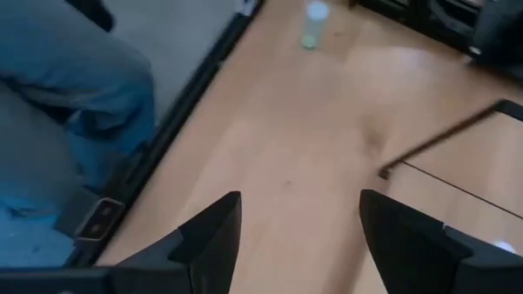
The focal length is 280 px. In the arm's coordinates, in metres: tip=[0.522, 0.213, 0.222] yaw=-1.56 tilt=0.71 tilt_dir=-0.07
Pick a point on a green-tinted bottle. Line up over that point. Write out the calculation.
Green-tinted bottle: pixel (314, 21)
Spot straight below the gripper: (272, 239)
Offset right in the picture ≈ 0.046 m
Offset up in the picture ≈ 0.250 m
Picture right, in the arm's axes = (cos(yaw), sin(yaw)) = (cos(-1.56), sin(-1.56)) = (0.011, -1.000)
Picture up, in the arm's axes = (-sin(yaw), cos(yaw)) = (1.000, 0.011)
Move = offset right × picture right + offset up × picture up = 0.046 × (0.011, -1.000) + 0.250 × (1.000, 0.011) = (0.251, -0.043) m
Goal = tip + move = (0.522, 0.213) + (0.251, -0.043) = (0.773, 0.170) m
Distance to move = √(0.251² + (-0.043)²) = 0.255 m
Lined up before the move (within 0.02 m)? 0.255 ≥ 0.02, so no
